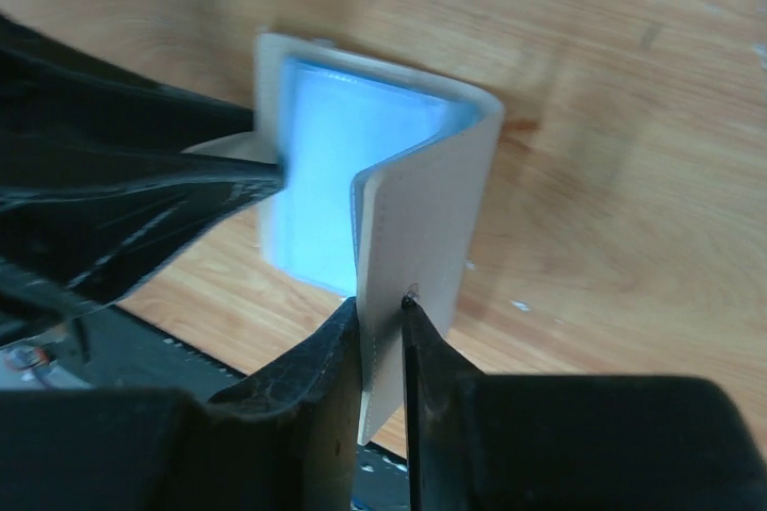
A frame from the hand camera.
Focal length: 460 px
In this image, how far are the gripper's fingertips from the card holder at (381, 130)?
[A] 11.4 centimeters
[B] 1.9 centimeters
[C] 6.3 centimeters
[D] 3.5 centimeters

C

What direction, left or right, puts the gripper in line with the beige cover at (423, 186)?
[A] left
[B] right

B

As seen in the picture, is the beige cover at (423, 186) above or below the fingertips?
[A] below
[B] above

B

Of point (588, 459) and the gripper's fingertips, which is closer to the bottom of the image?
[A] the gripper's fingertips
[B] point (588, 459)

B

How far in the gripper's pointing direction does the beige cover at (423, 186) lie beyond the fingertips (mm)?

10 millimeters

